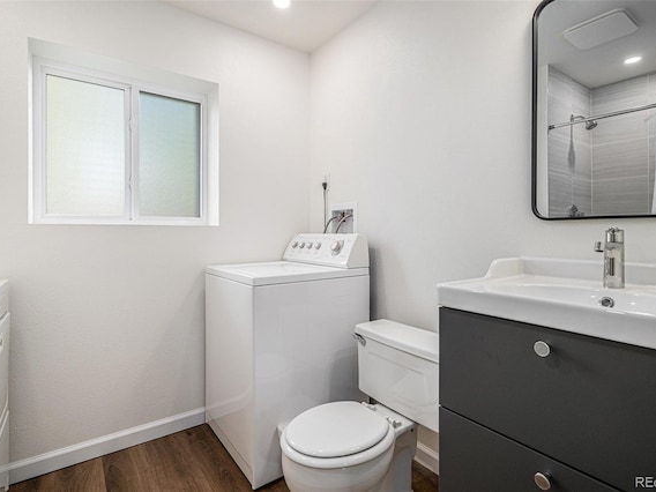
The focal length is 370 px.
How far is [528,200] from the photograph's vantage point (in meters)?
1.38

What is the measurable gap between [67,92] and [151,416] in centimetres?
180

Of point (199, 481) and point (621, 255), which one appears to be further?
point (199, 481)

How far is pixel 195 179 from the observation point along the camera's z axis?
237 cm

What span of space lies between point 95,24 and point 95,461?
2175 mm

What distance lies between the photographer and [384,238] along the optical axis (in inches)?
78.7

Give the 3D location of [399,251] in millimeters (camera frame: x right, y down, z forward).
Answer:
(375, 27, 1911)

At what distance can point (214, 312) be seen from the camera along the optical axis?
2.05m

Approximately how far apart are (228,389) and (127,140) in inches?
58.8

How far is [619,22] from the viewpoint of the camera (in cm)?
116

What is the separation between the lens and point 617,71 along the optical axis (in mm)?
1170

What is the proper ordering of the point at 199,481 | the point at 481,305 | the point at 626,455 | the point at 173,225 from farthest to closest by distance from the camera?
the point at 173,225
the point at 199,481
the point at 481,305
the point at 626,455

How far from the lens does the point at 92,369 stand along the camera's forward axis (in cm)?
189

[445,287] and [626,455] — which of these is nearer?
[626,455]

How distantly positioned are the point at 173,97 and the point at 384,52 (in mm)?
1295

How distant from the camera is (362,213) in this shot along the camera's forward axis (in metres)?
2.14

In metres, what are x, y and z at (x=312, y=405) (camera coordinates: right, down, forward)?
(-0.07, 0.77, 1.78)

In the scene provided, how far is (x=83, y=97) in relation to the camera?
2034 millimetres

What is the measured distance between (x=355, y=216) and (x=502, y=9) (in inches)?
47.1

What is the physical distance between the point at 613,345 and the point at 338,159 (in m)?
1.82

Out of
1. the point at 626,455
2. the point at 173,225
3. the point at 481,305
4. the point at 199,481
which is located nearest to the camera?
the point at 626,455

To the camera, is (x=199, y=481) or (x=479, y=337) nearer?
(x=479, y=337)

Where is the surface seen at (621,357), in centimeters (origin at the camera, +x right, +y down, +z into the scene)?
(62, 23, 75)
